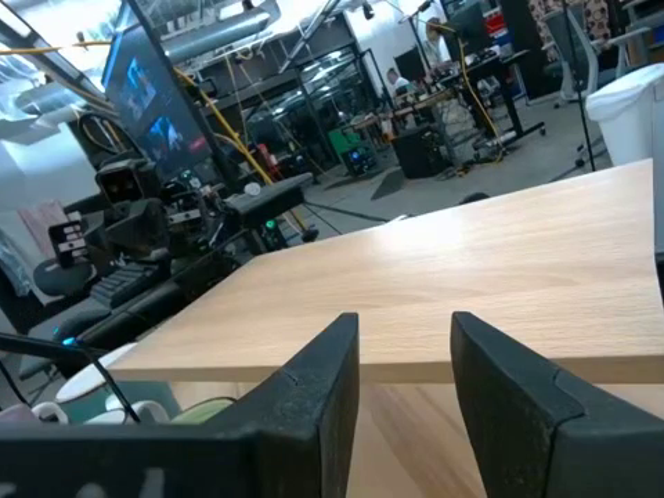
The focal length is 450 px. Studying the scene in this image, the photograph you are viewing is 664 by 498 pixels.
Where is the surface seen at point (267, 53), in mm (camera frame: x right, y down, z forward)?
(-606, -1878, 4379)

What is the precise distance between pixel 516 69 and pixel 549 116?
0.988 meters

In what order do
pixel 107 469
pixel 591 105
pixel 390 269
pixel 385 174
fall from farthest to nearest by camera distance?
pixel 385 174 → pixel 591 105 → pixel 390 269 → pixel 107 469

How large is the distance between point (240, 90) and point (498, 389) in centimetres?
469.9

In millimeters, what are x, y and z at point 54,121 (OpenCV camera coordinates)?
(-2329, -1079, 3977)

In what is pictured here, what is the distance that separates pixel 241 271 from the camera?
0.477 metres

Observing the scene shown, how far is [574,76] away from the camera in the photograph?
113.41 inches

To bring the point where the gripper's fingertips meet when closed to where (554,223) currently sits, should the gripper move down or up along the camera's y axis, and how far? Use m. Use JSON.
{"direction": "up", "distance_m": 0.035}

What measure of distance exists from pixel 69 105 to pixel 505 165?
12.364 feet

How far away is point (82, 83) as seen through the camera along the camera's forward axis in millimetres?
3731

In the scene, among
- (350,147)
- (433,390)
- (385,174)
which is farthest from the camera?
(385,174)

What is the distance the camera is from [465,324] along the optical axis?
0.095 metres

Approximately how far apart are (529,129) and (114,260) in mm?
4497

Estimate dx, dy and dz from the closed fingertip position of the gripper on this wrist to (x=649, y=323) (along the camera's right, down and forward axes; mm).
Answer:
(94, 7, 43)

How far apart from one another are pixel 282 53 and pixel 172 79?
370.0 cm

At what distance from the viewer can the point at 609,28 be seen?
122.64 inches

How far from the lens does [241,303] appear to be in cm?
37.8

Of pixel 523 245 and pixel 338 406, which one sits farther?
pixel 523 245

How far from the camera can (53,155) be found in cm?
408.0

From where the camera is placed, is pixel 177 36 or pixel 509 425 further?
pixel 177 36

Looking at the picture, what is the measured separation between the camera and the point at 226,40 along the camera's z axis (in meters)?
4.212

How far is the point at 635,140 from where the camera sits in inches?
92.29

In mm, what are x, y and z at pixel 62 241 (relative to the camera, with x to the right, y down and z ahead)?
(-328, -9, 576)

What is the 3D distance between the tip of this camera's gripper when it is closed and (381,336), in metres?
0.125

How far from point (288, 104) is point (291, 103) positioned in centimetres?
3.0

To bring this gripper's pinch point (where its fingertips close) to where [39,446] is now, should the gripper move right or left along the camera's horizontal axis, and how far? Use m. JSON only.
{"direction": "left", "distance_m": 0.042}

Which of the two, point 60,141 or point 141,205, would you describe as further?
point 60,141
